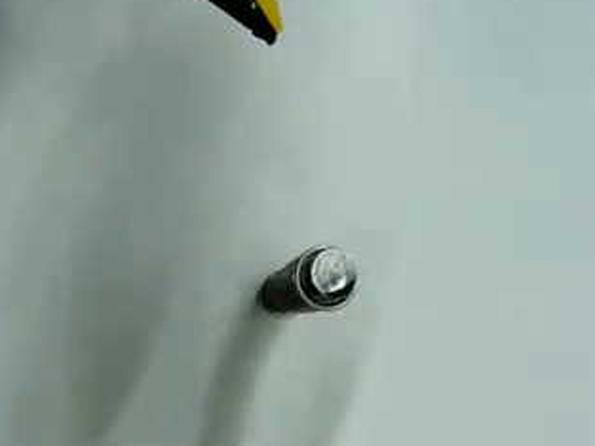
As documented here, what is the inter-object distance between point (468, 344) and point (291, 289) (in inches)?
4.15

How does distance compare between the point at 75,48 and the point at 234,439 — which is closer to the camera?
the point at 234,439

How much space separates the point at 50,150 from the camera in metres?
0.144

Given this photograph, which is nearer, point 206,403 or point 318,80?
point 206,403

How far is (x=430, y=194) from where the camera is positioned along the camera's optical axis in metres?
0.179

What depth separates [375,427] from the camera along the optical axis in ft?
0.482

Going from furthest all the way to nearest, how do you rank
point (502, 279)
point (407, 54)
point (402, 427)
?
point (407, 54), point (502, 279), point (402, 427)

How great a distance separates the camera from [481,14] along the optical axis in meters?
0.234

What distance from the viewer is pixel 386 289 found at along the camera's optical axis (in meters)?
0.162

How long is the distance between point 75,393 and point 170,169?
0.096 metres

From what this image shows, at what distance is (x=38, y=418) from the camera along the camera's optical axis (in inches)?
4.56

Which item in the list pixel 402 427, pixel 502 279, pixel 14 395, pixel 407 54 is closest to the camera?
pixel 14 395

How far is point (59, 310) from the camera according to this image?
129mm

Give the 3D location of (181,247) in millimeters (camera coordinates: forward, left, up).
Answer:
(147, 44, -9)

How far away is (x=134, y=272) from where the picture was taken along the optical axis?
0.460 ft

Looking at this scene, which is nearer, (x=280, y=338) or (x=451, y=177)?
(x=280, y=338)

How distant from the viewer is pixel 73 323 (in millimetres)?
129

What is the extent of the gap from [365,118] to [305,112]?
0.029 m

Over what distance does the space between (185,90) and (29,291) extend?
0.107 metres

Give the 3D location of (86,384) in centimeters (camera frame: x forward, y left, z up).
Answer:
(12.5, 7.7, -5.9)

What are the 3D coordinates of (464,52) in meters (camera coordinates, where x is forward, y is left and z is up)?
(0.215, -0.106, 0.106)

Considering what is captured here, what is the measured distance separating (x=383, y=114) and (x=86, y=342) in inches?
6.40

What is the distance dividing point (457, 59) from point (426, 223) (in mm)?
110
